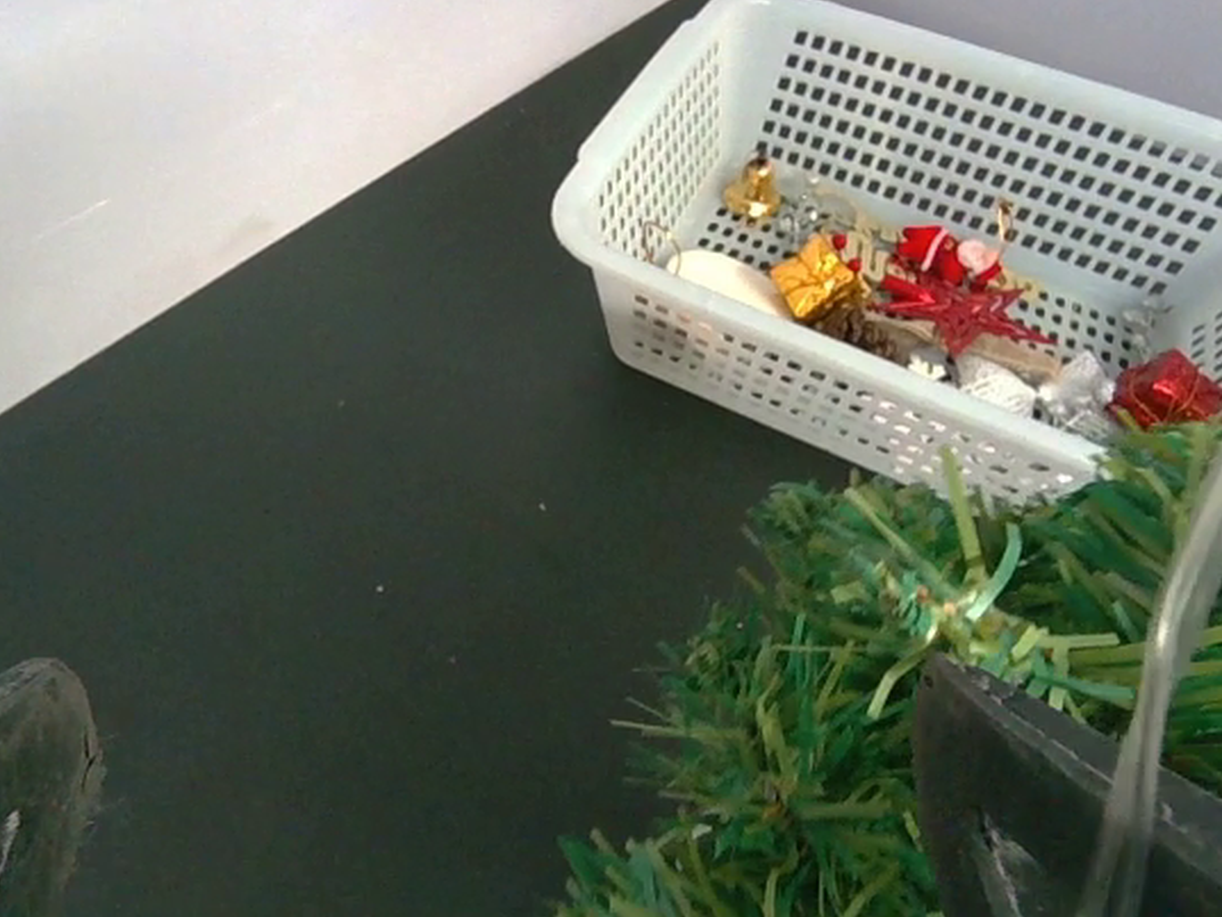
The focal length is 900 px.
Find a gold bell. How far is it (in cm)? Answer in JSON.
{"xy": [754, 192], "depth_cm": 54.4}
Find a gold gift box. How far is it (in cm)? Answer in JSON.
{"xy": [818, 276], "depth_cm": 45.5}
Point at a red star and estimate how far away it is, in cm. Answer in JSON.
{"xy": [952, 303], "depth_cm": 49.4}
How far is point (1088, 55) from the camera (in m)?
0.68
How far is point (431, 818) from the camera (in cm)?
34.2
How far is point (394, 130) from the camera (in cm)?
55.3
